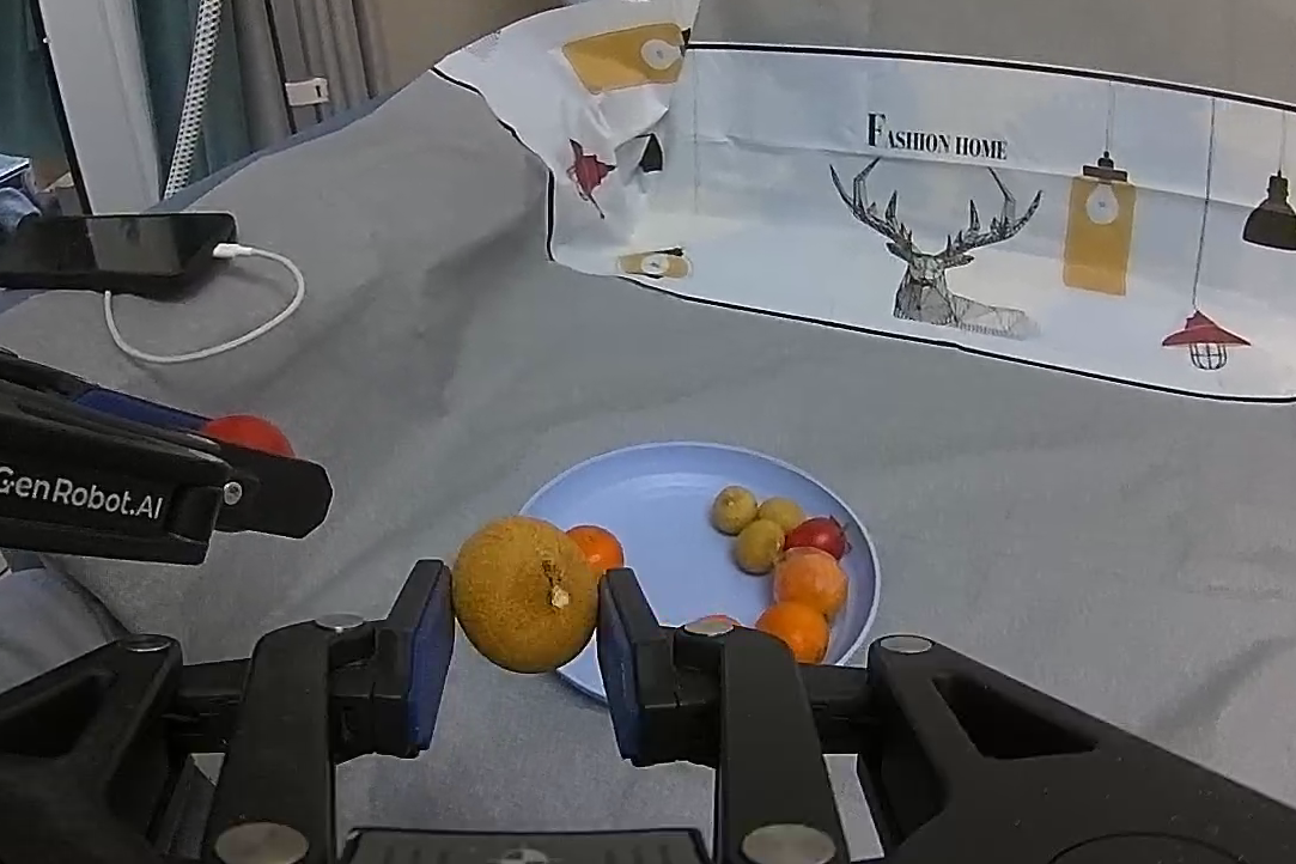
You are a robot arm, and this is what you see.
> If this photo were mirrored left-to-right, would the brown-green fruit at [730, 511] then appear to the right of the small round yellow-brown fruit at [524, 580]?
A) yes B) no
B)
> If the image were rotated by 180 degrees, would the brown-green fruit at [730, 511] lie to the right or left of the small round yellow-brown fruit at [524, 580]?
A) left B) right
A)
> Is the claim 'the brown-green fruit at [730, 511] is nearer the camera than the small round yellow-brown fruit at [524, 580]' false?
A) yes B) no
A)
